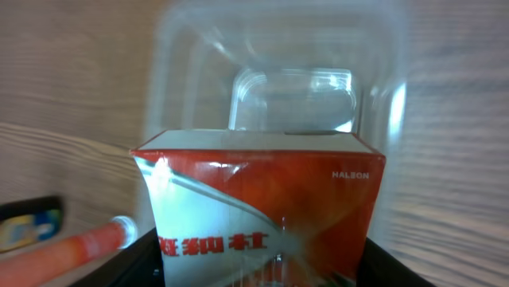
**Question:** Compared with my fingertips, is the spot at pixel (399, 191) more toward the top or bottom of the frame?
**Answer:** top

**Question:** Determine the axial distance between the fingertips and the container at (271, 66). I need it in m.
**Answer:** 0.179 metres

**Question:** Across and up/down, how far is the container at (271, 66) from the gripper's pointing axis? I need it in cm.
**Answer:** 1.7 centimetres right, 3.5 centimetres up

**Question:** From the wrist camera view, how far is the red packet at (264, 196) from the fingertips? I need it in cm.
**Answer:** 3.9 centimetres

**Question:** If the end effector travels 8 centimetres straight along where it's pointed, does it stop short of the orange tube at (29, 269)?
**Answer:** no

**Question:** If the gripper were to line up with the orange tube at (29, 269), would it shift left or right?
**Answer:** left

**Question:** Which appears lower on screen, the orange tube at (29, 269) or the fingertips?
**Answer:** the orange tube at (29, 269)

